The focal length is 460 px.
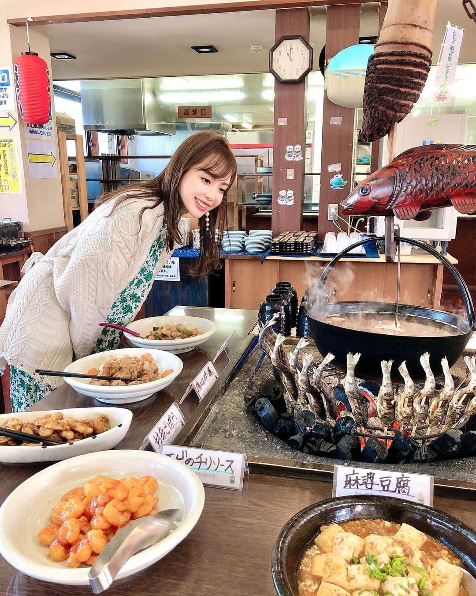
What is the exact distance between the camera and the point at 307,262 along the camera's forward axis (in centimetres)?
438

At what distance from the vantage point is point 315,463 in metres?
1.01

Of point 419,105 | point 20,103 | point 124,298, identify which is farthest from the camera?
point 419,105

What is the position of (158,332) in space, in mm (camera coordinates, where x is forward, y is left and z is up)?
(1789, 313, -134)

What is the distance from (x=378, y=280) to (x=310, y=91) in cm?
521

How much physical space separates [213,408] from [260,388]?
0.52 ft

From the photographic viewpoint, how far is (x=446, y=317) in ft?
4.91

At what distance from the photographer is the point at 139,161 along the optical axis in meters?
9.36

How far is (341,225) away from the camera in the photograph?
5102mm

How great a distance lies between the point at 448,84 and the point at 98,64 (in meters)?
7.19

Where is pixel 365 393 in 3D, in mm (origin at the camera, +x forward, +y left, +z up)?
(1355, -377, -281)

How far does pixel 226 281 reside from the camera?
461 cm

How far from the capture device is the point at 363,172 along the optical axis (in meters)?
7.03

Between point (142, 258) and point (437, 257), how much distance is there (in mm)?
1024

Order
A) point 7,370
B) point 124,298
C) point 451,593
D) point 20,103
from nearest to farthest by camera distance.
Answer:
point 451,593 < point 124,298 < point 7,370 < point 20,103

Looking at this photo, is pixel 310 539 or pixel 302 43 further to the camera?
pixel 302 43

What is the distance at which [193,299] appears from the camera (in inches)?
193

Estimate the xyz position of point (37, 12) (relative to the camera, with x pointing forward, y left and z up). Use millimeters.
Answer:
(4840, 2119, 3019)

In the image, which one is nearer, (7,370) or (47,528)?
(47,528)

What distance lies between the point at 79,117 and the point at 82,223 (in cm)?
957

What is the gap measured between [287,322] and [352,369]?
781 millimetres

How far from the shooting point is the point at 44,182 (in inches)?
215

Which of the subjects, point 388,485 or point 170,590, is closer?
point 170,590
